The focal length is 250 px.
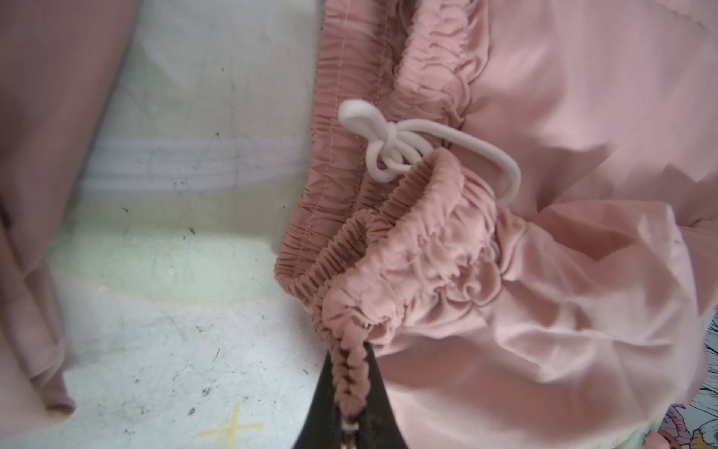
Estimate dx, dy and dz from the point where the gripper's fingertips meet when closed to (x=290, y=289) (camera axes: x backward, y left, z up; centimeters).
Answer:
(-2.1, 2.7, 2.0)

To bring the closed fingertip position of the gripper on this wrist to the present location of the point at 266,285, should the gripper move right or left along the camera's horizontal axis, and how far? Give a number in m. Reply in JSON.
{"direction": "left", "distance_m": 0.041}

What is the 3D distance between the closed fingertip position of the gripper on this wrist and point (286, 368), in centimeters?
6.6

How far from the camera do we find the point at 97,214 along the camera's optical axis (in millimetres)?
94

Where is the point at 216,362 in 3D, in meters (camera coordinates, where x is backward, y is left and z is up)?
(-0.126, 0.067, -0.068)

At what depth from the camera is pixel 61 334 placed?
0.099 metres

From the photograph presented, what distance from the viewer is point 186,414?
12.6cm

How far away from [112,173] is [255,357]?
0.100 metres

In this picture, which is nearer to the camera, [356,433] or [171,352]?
[356,433]

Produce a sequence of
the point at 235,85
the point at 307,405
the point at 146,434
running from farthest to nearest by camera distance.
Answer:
the point at 307,405, the point at 146,434, the point at 235,85

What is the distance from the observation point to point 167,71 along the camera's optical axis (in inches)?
3.62

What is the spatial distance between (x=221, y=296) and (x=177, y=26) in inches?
4.05

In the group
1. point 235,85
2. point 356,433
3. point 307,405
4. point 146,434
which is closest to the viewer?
point 356,433

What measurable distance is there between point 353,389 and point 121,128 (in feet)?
0.374

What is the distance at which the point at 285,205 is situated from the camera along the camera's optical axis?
119 mm

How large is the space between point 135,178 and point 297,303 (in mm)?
87

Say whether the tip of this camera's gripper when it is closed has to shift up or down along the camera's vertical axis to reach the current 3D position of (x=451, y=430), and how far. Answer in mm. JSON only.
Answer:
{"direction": "down", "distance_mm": 66}

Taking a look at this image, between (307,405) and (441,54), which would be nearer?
(441,54)

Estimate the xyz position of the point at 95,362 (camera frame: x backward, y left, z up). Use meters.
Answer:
(-0.106, 0.107, -0.058)

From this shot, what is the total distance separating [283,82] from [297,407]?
0.544 ft

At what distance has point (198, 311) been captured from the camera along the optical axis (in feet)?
0.382

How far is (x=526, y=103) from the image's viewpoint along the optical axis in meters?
0.115

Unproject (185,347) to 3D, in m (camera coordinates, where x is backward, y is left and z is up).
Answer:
(-0.118, 0.077, -0.057)

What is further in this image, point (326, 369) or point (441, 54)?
point (441, 54)

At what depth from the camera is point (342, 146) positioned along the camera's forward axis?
0.372ft

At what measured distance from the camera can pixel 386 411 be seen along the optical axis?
0.064 metres

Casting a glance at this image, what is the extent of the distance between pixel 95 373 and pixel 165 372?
2.5cm
